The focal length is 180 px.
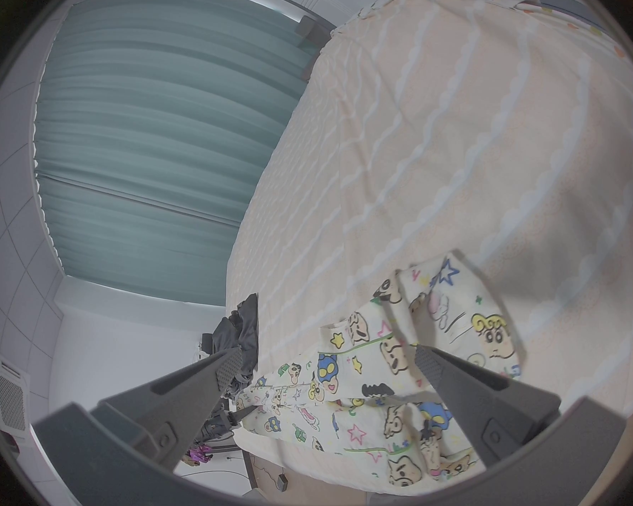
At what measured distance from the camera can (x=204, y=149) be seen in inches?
47.63

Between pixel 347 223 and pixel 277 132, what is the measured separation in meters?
1.375

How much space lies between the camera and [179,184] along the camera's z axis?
1326 millimetres

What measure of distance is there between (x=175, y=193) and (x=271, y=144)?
3.111 ft

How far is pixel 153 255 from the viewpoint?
1.720m

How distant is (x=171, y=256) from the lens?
1.817m

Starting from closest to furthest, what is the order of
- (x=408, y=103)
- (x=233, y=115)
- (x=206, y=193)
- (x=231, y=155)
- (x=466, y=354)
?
(x=466, y=354) < (x=408, y=103) < (x=233, y=115) < (x=231, y=155) < (x=206, y=193)

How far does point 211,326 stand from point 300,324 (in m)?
2.666

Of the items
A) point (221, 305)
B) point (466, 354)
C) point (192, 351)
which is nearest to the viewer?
point (466, 354)

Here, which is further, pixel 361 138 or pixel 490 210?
pixel 361 138

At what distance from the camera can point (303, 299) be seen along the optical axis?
15.15 inches

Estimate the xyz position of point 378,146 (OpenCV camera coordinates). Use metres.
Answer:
(0.102, -0.177, 0.273)

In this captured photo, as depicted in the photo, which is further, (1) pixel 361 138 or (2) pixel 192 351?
(2) pixel 192 351

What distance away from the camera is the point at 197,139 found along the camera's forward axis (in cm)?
113.7

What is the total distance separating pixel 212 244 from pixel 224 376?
2.128 m

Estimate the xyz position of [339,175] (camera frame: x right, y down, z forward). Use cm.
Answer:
(4.4, -15.4, 34.8)

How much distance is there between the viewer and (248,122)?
117.0cm

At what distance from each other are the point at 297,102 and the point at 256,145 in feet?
1.497

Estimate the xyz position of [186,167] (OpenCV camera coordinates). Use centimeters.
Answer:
(-106.6, -70.4, 125.8)

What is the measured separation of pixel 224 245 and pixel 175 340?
5.339ft

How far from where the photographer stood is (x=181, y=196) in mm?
1405

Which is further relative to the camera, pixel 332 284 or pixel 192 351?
pixel 192 351

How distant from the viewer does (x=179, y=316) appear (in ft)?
7.163
